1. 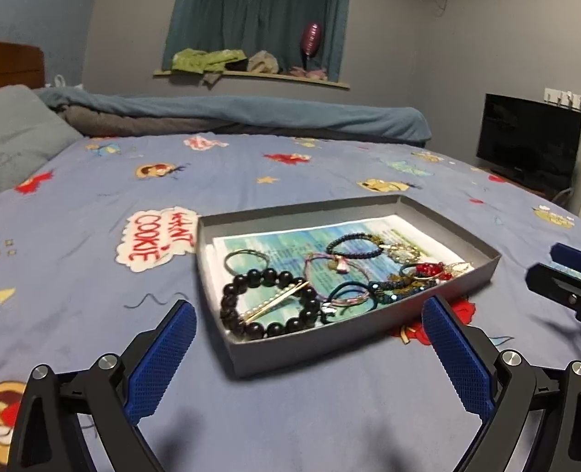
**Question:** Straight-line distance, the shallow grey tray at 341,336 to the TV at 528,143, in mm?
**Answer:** roughly 1673 mm

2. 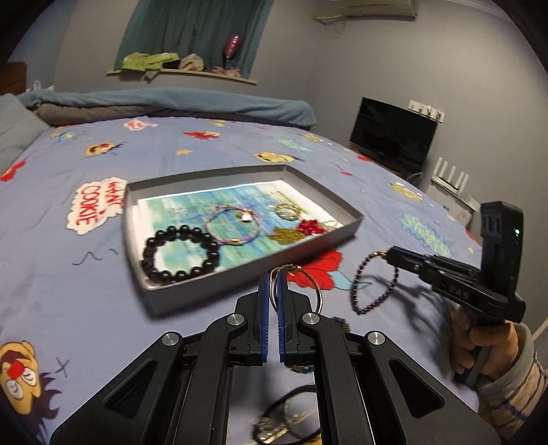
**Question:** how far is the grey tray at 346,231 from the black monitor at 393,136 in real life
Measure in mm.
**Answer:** roughly 1505 mm

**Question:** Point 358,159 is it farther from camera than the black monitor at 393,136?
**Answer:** no

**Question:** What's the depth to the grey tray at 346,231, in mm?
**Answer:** roughly 273 mm

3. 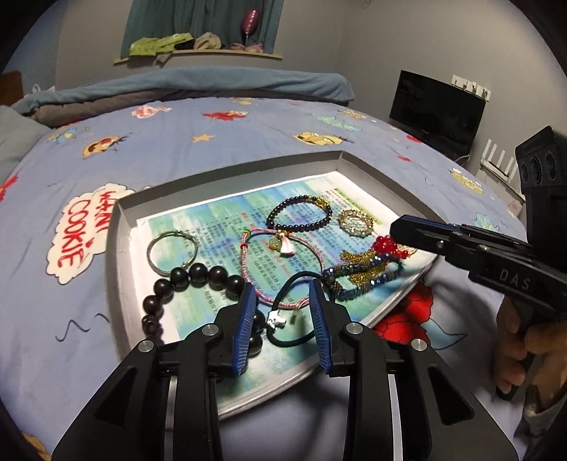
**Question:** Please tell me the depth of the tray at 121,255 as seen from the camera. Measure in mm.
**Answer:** roughly 135 mm

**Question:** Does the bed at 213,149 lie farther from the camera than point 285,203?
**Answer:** yes

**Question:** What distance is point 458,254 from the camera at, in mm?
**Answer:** roughly 99 mm

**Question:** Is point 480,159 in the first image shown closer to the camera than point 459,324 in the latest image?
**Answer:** no

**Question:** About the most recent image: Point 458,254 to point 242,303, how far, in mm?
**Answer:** roughly 124 mm

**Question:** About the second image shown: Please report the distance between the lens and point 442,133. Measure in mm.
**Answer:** roughly 1065 mm

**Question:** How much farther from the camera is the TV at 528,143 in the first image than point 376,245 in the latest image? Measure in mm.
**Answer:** 896 mm

